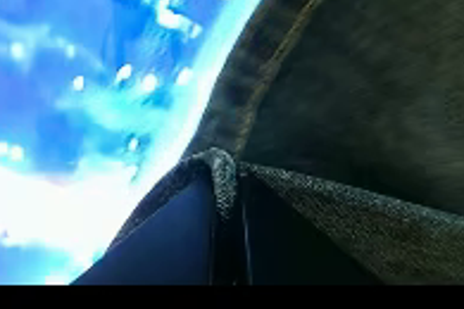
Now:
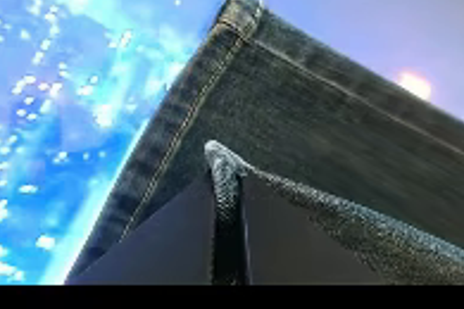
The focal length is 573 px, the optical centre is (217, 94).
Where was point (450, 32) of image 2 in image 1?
out of view
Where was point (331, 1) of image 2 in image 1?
out of view
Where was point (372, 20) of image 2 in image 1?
out of view
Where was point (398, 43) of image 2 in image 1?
out of view
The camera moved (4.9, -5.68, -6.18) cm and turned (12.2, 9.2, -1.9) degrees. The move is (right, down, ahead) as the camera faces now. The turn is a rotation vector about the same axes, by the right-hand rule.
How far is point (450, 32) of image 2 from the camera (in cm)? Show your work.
Same point in image 1: out of view, so can't triangulate
Depth ≈ 32.4 cm
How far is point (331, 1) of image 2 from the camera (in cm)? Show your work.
Same point in image 1: out of view, so can't triangulate
Depth ≈ 30.7 cm
